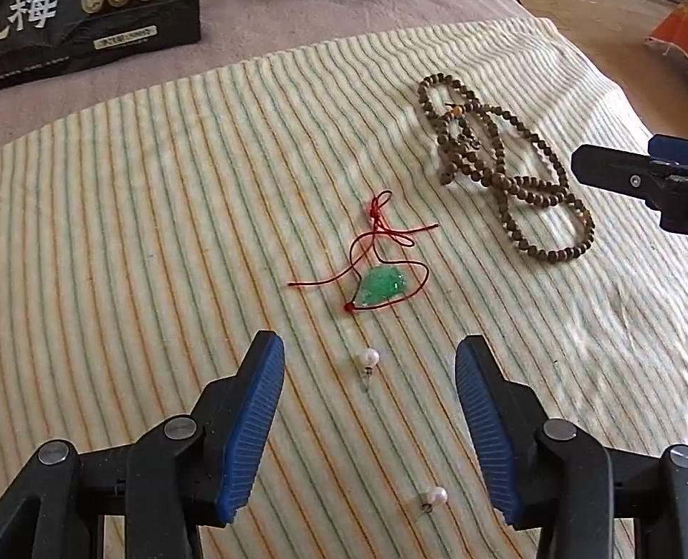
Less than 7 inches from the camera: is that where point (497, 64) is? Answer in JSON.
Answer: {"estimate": false}
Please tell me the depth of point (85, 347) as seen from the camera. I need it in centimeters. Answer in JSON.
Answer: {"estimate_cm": 17.2}
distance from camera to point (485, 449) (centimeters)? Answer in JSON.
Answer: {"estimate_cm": 8.6}
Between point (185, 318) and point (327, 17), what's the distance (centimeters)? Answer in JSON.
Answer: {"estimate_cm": 26.8}
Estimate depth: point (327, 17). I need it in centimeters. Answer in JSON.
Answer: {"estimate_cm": 31.4}
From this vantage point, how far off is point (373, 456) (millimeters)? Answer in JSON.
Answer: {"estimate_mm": 174}
